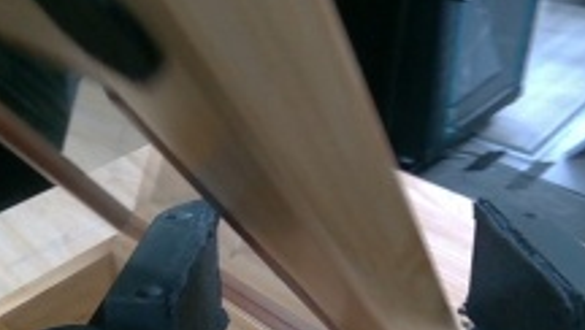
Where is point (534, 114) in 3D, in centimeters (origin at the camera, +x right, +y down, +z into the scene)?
(86.0, -17.5, 209.1)

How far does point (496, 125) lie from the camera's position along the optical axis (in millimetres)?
2023

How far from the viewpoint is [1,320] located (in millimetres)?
281

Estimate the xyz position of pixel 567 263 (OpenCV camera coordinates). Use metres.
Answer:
(0.037, 0.013, 0.078)

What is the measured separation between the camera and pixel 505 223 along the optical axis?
0.091 m

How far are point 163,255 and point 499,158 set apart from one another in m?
1.893

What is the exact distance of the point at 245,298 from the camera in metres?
0.280

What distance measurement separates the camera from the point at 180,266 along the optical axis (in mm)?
77

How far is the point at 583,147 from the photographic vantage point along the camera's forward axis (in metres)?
1.847

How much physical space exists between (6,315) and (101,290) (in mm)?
51

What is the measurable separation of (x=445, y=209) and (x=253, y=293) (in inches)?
9.45

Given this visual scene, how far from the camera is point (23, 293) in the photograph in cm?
29.6

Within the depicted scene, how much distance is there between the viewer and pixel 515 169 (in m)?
1.785

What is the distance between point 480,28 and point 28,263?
63.92 inches

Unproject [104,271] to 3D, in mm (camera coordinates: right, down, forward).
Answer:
(-103, 59, 321)

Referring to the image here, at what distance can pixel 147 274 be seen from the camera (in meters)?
0.075
